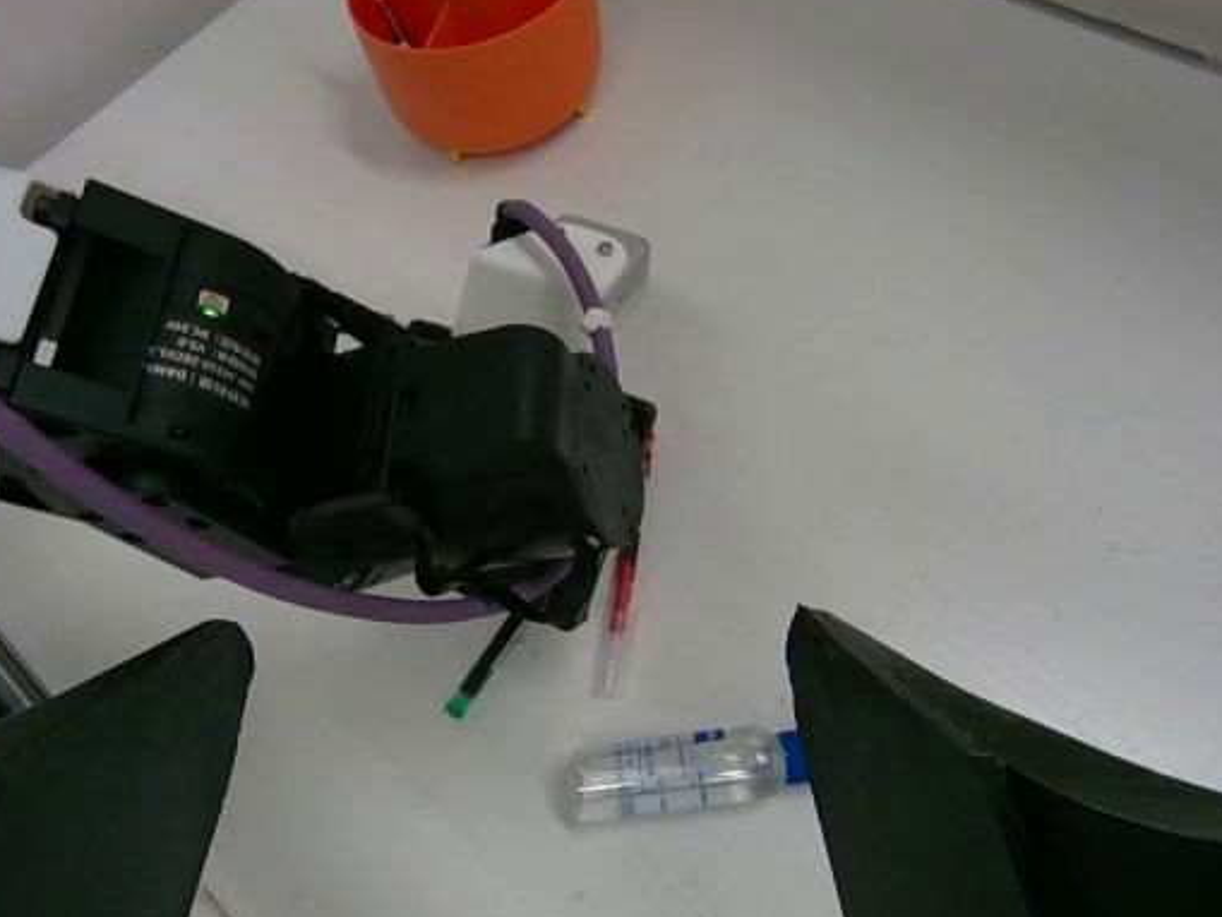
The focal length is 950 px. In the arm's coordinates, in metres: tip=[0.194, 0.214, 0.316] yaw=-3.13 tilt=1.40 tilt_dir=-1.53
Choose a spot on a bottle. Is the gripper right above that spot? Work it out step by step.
Bottle: pixel (740, 764)
Going straight down, the gripper lands at: (658, 898)
Offset right in the picture ≈ 0.040 m
Offset up in the picture ≈ 0.048 m
Picture right, in the arm's axes = (cos(yaw), sin(yaw)) = (cos(-3.13), sin(-3.13)) = (-1.000, -0.012)
Picture up, in the arm's axes = (-sin(yaw), cos(yaw)) = (0.012, -1.000)
Move = offset right × picture right + offset up × picture up = 0.040 × (-1.000, -0.012) + 0.048 × (0.012, -1.000) = (-0.039, -0.048) m
Target = tip + move = (0.194, 0.214) + (-0.039, -0.048) = (0.155, 0.166) m
Distance to move = √((-0.039)² + (-0.048)²) = 0.062 m
Lined up (within 0.02 m)? 0.062 ≥ 0.02, so no
